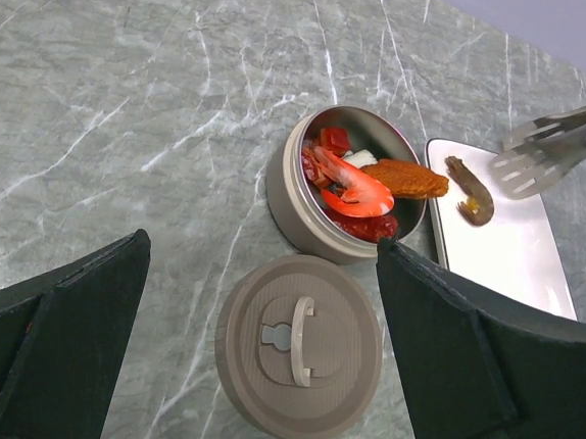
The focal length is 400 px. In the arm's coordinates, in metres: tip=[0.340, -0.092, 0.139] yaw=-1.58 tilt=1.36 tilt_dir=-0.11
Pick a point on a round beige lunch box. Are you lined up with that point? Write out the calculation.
Round beige lunch box: pixel (302, 222)
Spot straight below the gripper: (181, 303)
Error right in the picture ~ 0.065 m
Error up in the picture ~ 0.054 m
Picture right, in the arm's axes = (cos(yaw), sin(yaw)) = (cos(-1.58), sin(-1.58)) = (-0.009, -1.000)
Picture up, in the arm's axes = (-sin(yaw), cos(yaw)) = (1.000, -0.009)
Move = error right * picture right + error up * picture up = 0.065 * (-0.009, -1.000) + 0.054 * (1.000, -0.009) = (0.053, -0.065) m
Goal = tip + move = (0.340, -0.092) + (0.053, -0.065) = (0.393, -0.157) m
Distance to move = sqrt(0.053**2 + (-0.065)**2) = 0.084 m
Lined up (within 0.02 m)? 0.084 >= 0.02, so no
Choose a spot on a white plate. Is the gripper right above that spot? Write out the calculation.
White plate: pixel (508, 255)
Spot straight below the gripper: (181, 303)
Error right in the picture ~ 0.307 m
Error up in the picture ~ 0.074 m
Picture right, in the arm's axes = (cos(yaw), sin(yaw)) = (cos(-1.58), sin(-1.58)) = (-0.009, -1.000)
Picture up, in the arm's axes = (-sin(yaw), cos(yaw)) = (1.000, -0.009)
Move = error right * picture right + error up * picture up = 0.307 * (-0.009, -1.000) + 0.074 * (1.000, -0.009) = (0.071, -0.308) m
Goal = tip + move = (0.340, -0.092) + (0.071, -0.308) = (0.411, -0.400) m
Distance to move = sqrt(0.071**2 + (-0.308)**2) = 0.316 m
Lined up (within 0.02 m)? 0.316 >= 0.02, so no
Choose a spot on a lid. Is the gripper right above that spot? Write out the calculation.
Lid: pixel (300, 352)
Spot straight below the gripper: (181, 303)
Error right in the picture ~ 0.065 m
Error up in the picture ~ -0.028 m
Picture right, in the arm's axes = (cos(yaw), sin(yaw)) = (cos(-1.58), sin(-1.58)) = (-0.009, -1.000)
Picture up, in the arm's axes = (-sin(yaw), cos(yaw)) = (1.000, -0.009)
Move = error right * picture right + error up * picture up = 0.065 * (-0.009, -1.000) + (-0.028) * (1.000, -0.009) = (-0.029, -0.065) m
Goal = tip + move = (0.340, -0.092) + (-0.029, -0.065) = (0.311, -0.157) m
Distance to move = sqrt((-0.029)**2 + (-0.065)**2) = 0.071 m
Lined up (within 0.02 m)? 0.071 >= 0.02, so no
